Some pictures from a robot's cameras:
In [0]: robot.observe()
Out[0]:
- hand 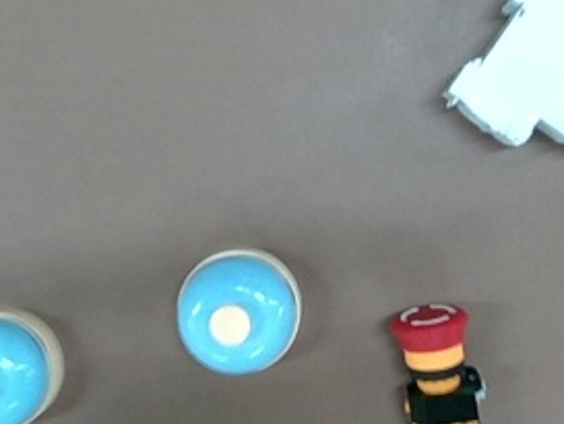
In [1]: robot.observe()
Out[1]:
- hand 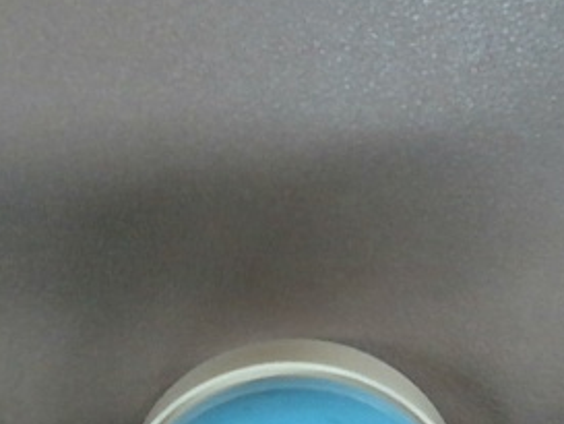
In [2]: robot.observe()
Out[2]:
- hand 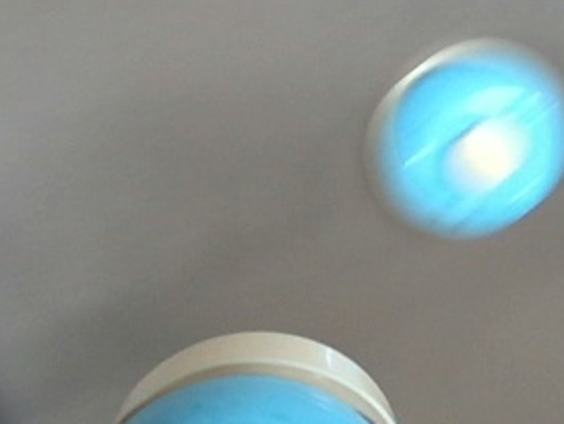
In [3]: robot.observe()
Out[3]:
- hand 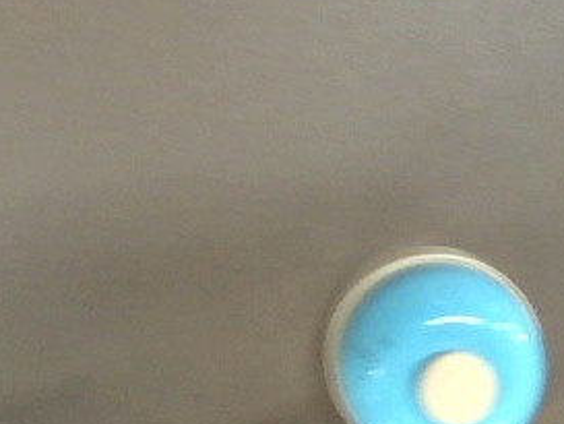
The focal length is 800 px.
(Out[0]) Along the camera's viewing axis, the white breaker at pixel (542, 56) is 15 inches out.
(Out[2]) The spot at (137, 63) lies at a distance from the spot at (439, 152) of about 4 inches.
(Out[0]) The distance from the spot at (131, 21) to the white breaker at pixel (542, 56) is 8 inches.
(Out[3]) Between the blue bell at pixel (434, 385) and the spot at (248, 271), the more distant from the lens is the spot at (248, 271).
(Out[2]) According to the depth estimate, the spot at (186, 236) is 12 inches from the camera.
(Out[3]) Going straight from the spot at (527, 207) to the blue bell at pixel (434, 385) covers 3 inches.
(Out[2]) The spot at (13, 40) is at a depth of 11 inches.
